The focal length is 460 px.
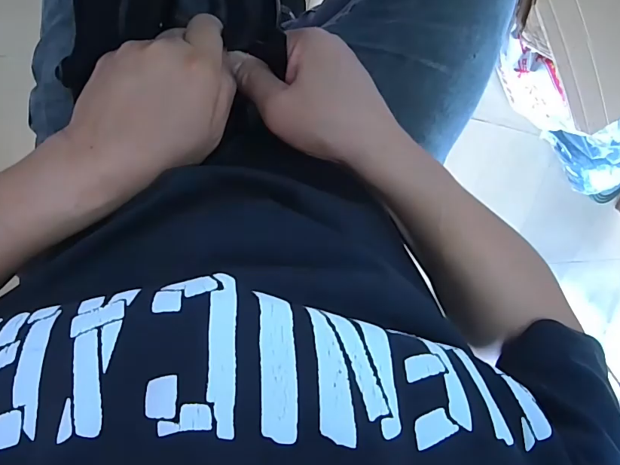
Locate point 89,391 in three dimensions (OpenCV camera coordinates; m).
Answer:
(-0.077, 0.059, 0.145)

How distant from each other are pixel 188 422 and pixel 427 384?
0.357 feet

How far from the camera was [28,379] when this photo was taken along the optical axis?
5.86 inches

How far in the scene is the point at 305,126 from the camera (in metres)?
0.270

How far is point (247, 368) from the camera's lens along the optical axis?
0.564 feet

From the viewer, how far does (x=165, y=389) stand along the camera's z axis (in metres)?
0.150

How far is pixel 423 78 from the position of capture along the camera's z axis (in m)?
0.394

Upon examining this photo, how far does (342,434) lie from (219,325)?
0.214 feet

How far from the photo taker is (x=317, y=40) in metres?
0.271

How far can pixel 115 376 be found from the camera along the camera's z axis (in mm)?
152

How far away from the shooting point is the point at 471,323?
0.323 meters

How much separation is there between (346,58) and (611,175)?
136.8 cm

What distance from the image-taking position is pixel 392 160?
0.913 feet

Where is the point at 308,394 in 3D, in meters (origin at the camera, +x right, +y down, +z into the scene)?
(0.001, 0.063, 0.172)

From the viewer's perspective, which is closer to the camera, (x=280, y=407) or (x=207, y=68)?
(x=280, y=407)

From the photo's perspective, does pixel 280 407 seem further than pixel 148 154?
No

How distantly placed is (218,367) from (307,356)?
3.8 centimetres

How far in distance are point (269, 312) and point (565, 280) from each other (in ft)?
6.946

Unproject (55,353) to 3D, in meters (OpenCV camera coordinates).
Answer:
(-0.098, 0.050, 0.158)

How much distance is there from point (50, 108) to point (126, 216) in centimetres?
15.2
